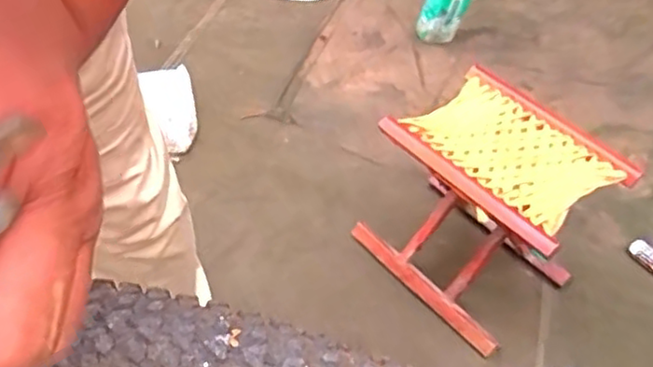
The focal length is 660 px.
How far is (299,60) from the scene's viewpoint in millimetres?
1629

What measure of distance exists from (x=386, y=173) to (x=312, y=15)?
565 mm

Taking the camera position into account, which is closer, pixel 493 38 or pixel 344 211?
pixel 344 211

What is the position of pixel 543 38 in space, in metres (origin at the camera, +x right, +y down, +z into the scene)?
(0.565, -0.380, 1.774)

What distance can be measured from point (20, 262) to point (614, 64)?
1.804m

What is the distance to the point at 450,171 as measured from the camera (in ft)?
3.308

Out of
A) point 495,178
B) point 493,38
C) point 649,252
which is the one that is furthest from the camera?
point 493,38

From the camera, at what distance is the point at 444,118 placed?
3.565 ft

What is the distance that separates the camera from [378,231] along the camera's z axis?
1280 mm

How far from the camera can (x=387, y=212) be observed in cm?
131.4

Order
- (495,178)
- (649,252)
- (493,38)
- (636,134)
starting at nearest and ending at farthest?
(495,178) → (649,252) → (636,134) → (493,38)

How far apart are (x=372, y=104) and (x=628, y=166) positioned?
60.2 cm

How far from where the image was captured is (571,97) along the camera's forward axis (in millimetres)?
1636

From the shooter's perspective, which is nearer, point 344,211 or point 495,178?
point 495,178

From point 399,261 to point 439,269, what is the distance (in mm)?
80

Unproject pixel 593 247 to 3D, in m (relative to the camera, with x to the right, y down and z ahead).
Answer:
(0.511, 0.120, 1.335)

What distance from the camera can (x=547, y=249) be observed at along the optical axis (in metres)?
0.933

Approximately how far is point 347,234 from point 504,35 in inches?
33.21

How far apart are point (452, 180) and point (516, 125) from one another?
0.165m

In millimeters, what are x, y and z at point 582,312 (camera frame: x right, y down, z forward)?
(462, 232, 1267)

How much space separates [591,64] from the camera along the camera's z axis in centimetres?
175.8

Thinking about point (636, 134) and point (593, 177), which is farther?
point (636, 134)

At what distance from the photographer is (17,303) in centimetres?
15.7
